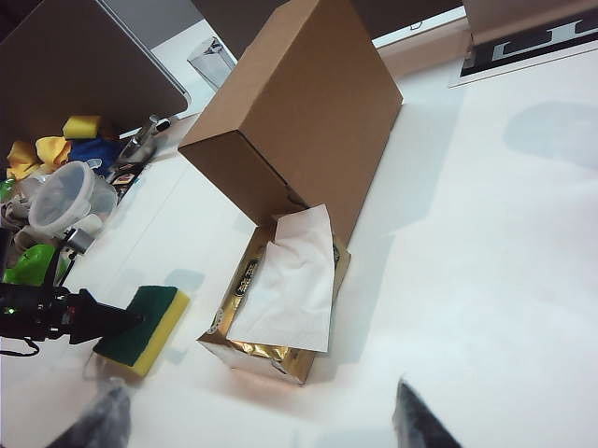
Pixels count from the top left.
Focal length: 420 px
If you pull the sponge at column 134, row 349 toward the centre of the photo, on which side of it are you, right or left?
right
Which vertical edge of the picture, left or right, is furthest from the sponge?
right
